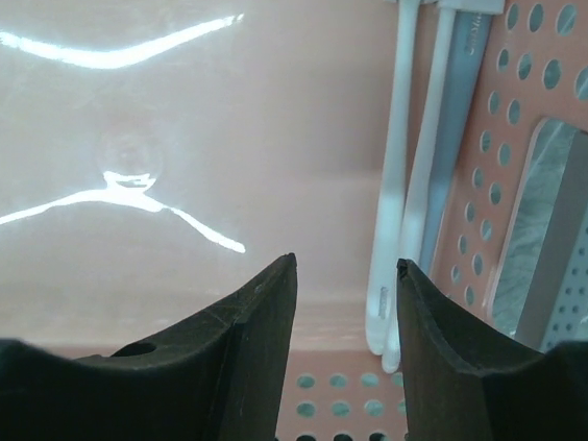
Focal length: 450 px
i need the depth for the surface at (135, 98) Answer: Somewhere near 7.0 in.
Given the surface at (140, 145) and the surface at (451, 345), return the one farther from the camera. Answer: The surface at (140, 145), it's more distant.
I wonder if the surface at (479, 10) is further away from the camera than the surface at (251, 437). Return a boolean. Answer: true
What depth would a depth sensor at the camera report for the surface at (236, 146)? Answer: 7.3 in, roughly.
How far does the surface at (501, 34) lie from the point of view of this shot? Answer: It's about 5.9 in away.
